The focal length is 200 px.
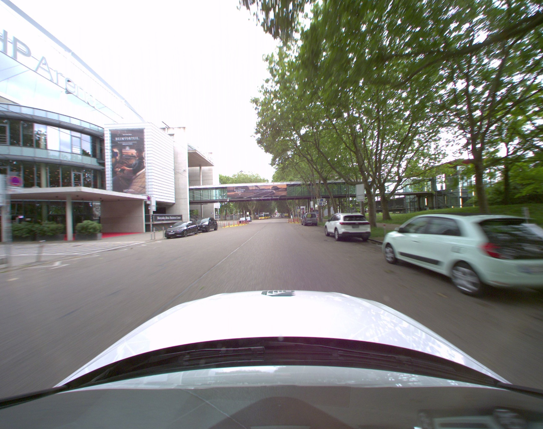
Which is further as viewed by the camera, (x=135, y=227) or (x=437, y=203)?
(x=437, y=203)

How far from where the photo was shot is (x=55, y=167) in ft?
81.0

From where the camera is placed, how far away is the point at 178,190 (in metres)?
35.4

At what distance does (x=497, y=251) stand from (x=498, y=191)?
38.1m

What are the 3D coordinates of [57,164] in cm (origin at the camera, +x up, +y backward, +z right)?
(571, -2399, -2573)

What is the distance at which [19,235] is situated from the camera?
1794 centimetres

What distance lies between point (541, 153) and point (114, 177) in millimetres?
45730

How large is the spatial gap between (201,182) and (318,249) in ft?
141

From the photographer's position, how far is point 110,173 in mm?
27230

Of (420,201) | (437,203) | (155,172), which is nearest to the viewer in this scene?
(155,172)

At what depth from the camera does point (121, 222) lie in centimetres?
2616

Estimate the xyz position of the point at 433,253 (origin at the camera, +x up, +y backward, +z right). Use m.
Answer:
(-0.90, -4.60, 3.59)

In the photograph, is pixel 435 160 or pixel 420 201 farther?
pixel 420 201

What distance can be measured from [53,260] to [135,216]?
1805 centimetres

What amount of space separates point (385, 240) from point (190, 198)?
132 feet

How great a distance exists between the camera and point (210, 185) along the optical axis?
4080 cm

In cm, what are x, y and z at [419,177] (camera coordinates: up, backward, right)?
(496, -2863, 2034)

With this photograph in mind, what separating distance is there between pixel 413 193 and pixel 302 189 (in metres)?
24.6

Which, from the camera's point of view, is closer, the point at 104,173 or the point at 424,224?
the point at 424,224

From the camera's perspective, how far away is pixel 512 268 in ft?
11.4

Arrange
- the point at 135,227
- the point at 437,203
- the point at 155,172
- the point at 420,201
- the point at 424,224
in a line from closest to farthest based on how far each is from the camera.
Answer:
the point at 424,224
the point at 135,227
the point at 155,172
the point at 437,203
the point at 420,201

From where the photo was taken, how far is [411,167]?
29.7 metres

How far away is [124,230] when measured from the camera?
85.6ft
